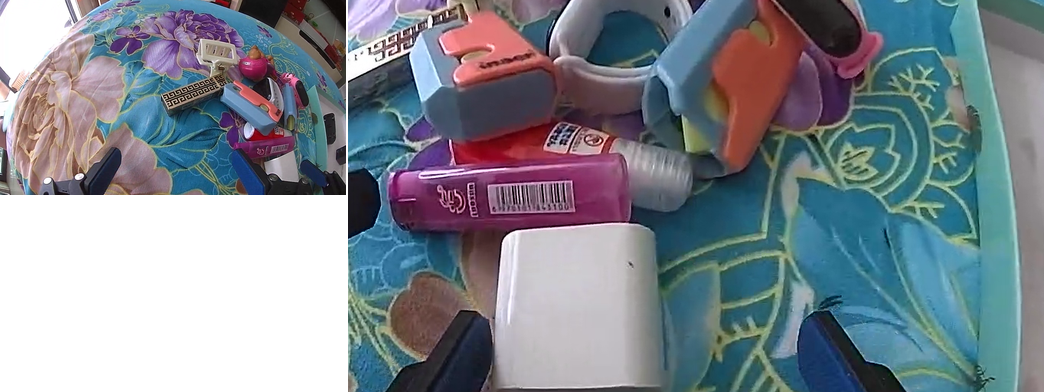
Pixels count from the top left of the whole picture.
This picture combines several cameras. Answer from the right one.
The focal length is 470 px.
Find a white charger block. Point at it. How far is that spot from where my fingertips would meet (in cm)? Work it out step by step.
Where the fingertips would meet: at (645, 322), depth: about 12.9 cm
White charger block: at (579, 311), depth: about 10.7 cm
Forward = object depth - fingertip depth = 10.7 - 12.9 = -2.2 cm
Right of the fingertips: about -1.6 cm
Down from the fingertips: about -0.9 cm
Straight-line distance = sqrt(forward^2 + right^2 + down^2) = sqrt((-2.2)^2 + (-1.6)^2 + (-0.9)^2) = 2.9 cm
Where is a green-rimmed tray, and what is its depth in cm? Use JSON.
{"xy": [995, 177], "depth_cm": 11.5}
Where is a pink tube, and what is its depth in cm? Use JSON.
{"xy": [514, 196], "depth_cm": 12.6}
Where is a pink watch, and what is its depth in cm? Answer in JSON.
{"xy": [813, 12], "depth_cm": 13.9}
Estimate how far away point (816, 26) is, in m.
0.140
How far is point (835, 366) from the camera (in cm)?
9.1
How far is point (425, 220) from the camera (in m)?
0.136
